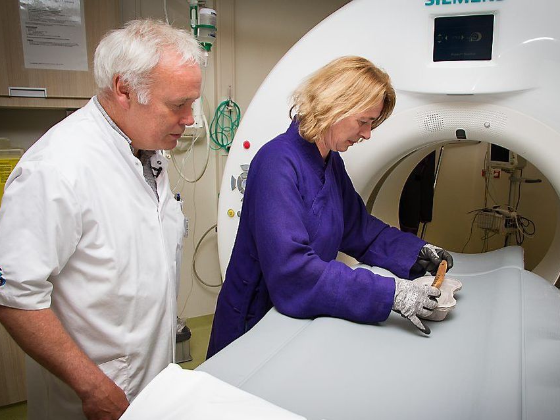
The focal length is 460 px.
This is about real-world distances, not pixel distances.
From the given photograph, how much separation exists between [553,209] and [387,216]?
1367 millimetres

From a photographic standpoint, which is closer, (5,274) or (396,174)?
(5,274)

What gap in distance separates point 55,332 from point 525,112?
1263 millimetres

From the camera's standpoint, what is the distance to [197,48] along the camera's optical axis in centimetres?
106

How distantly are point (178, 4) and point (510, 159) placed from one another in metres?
1.95

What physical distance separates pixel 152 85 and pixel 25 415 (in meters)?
1.79

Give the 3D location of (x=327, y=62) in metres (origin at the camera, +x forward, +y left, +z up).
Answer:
(1.45, -0.15, 0.47)

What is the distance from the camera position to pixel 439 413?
2.34 ft

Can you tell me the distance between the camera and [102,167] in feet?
3.20

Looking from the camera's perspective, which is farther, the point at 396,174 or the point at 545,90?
the point at 396,174

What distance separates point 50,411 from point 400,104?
4.13 feet

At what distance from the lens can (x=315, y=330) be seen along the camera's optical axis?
3.12 ft

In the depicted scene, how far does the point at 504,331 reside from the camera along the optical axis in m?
0.92

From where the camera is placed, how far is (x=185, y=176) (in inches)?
100

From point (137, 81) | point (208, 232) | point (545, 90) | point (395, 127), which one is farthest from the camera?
point (208, 232)

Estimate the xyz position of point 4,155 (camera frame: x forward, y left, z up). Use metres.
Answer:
(2.09, 1.23, 0.25)

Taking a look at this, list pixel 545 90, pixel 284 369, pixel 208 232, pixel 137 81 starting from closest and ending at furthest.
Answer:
pixel 284 369, pixel 137 81, pixel 545 90, pixel 208 232

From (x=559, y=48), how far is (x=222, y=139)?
1746mm

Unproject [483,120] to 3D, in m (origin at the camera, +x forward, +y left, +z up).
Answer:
(1.30, -0.59, 0.26)

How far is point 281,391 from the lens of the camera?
744 mm

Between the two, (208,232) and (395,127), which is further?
(208,232)

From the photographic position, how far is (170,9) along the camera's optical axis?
92.7 inches

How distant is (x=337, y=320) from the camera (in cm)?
100
